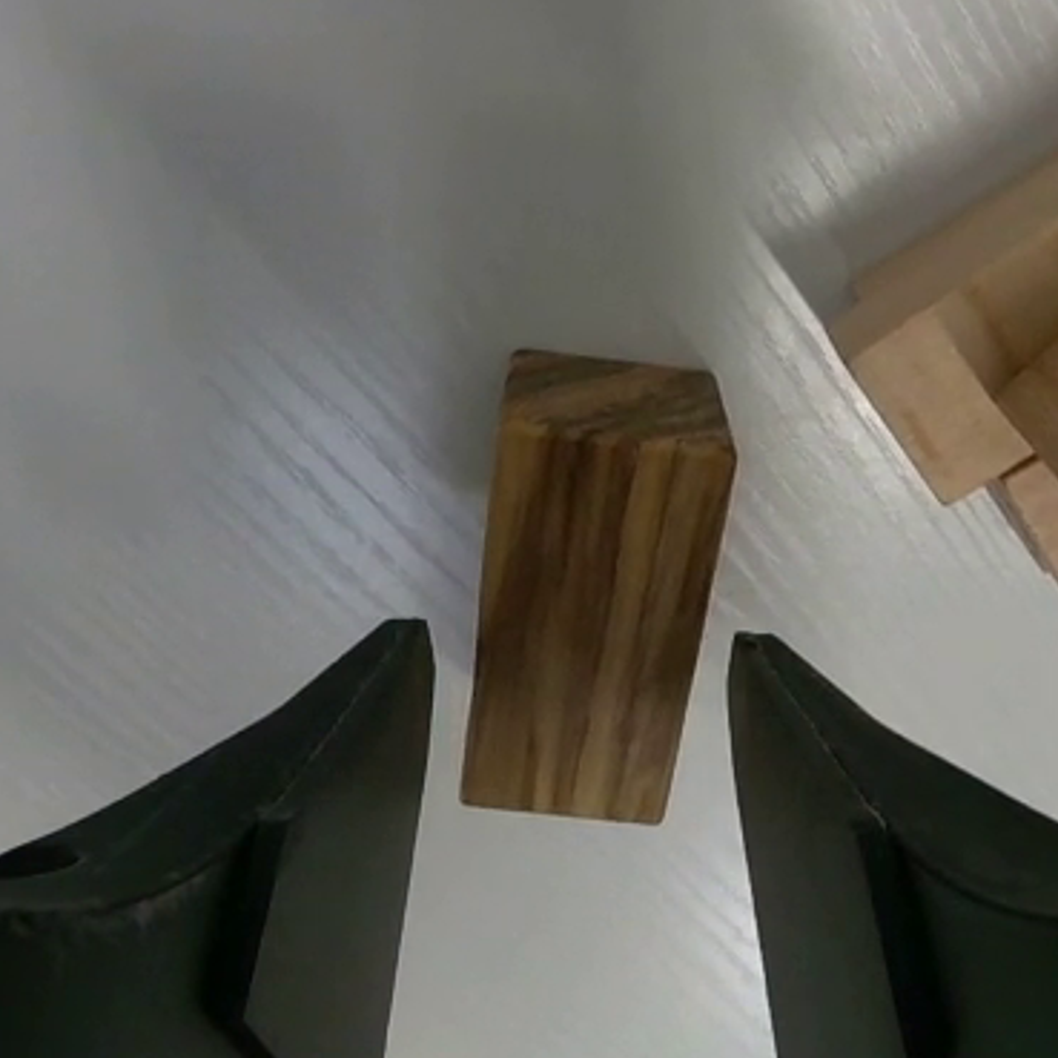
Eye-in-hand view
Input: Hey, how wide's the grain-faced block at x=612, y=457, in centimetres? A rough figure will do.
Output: Somewhere near 3 cm.
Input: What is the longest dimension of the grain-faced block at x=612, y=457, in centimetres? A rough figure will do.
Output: Best guess, 6 cm.
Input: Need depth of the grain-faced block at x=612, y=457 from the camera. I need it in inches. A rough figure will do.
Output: Close to 5 in.
